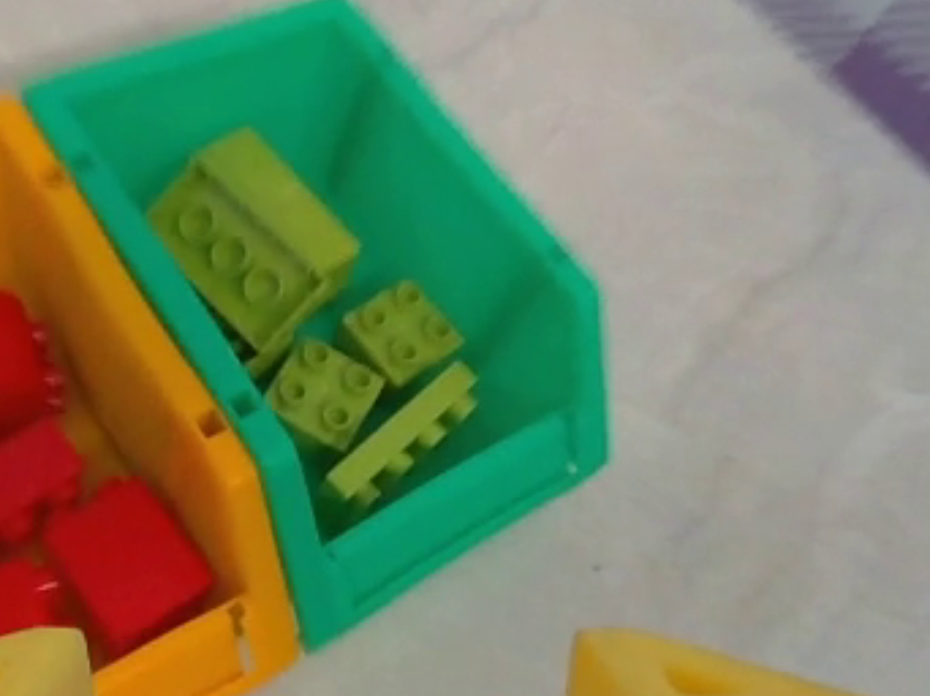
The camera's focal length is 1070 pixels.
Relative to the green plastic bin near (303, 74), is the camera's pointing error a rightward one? Yes.
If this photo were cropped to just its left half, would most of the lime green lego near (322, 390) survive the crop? Yes.
